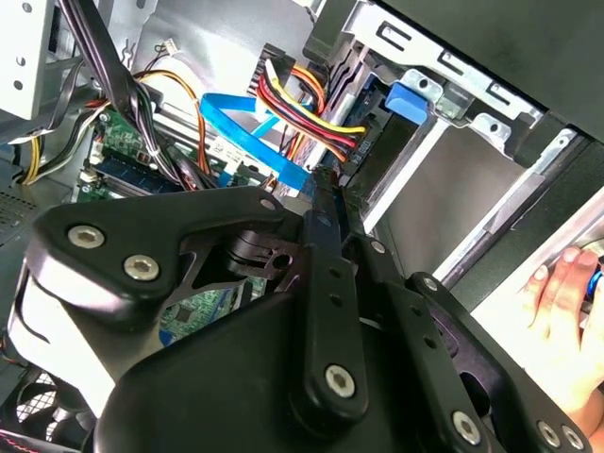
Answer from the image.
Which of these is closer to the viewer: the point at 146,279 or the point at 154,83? the point at 146,279
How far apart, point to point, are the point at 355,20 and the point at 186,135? around 8.8 inches
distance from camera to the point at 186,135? around 12.4 inches
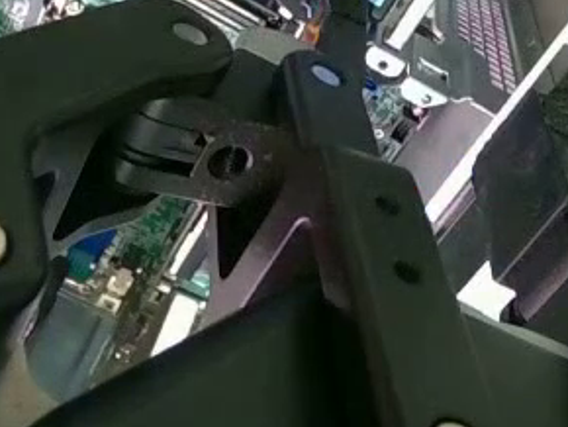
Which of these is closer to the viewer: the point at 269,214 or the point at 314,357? the point at 314,357
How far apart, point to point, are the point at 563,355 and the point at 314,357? around 1.3 inches
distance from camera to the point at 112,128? around 3.9 inches
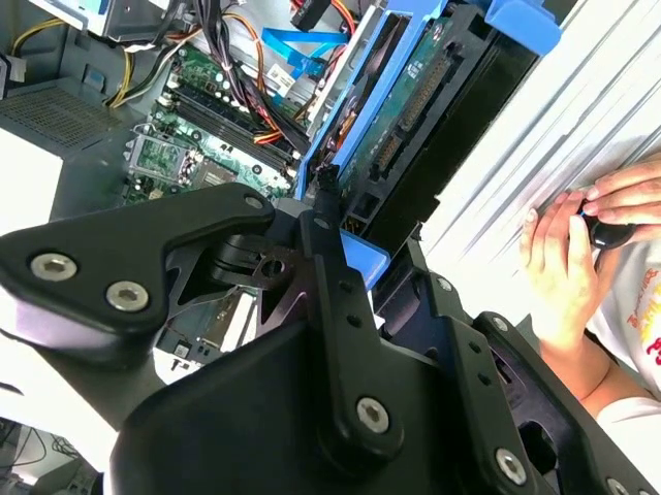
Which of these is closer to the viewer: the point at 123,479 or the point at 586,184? the point at 123,479
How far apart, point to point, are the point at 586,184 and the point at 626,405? around 13.8 inches
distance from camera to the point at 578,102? around 16.8 inches
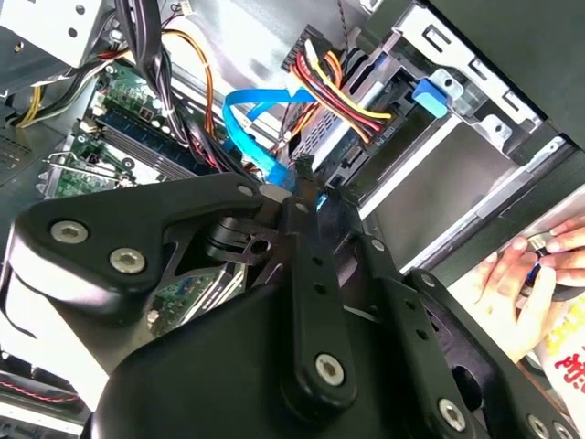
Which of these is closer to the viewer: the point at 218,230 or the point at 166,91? the point at 218,230
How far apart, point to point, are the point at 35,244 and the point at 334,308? around 2.3 inches
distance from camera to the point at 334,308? around 3.1 inches
